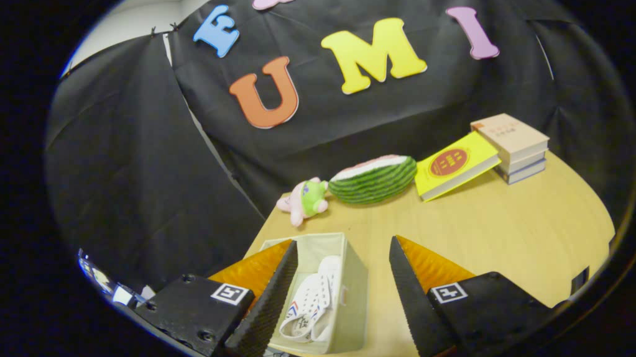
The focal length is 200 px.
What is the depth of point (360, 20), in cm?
57.3
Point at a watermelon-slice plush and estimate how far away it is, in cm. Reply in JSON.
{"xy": [366, 183], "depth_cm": 58.9}
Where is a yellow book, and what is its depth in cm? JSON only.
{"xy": [465, 158], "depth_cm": 52.4}
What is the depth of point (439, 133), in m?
0.771
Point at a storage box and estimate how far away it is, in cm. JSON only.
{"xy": [316, 245], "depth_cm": 36.7}
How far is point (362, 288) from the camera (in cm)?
32.4
